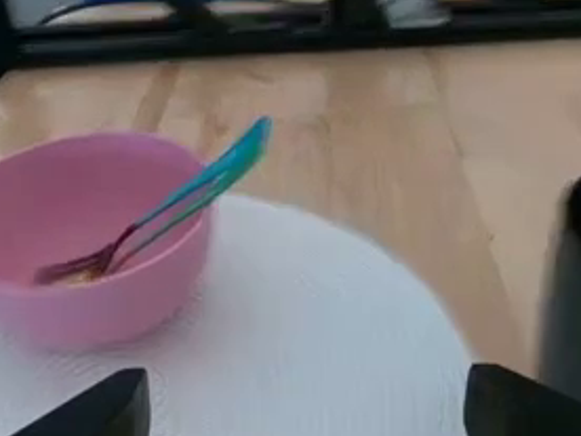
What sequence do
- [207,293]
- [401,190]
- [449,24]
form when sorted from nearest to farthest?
[207,293]
[401,190]
[449,24]

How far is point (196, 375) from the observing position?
0.340m

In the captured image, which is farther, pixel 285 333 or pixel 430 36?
pixel 430 36

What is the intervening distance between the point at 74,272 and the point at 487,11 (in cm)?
49.3

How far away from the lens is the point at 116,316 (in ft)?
1.033

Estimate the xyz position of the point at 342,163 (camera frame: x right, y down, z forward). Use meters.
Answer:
(0.036, -0.039, 0.508)

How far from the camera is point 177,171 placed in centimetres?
39.2

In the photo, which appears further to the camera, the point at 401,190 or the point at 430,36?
the point at 430,36

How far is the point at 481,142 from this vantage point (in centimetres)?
52.3

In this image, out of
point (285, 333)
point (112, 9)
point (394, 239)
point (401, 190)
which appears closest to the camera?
point (285, 333)

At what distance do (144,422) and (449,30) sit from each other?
0.630 meters

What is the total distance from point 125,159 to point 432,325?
0.202 m

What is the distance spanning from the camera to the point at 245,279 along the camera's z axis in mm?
401

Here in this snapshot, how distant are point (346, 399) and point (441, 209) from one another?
0.175m

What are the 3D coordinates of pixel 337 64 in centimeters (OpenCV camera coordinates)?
(4.2, -14.1, 65.1)

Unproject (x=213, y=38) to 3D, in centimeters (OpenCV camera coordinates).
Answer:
(-7.7, -17.4, 67.7)

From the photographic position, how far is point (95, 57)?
0.684m

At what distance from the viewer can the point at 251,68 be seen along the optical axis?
25.90 inches

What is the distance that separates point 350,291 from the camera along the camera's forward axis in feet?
1.267

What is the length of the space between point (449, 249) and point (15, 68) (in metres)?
0.497

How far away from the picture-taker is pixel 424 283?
396mm

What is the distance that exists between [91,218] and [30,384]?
0.374 feet

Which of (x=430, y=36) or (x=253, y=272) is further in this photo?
(x=430, y=36)
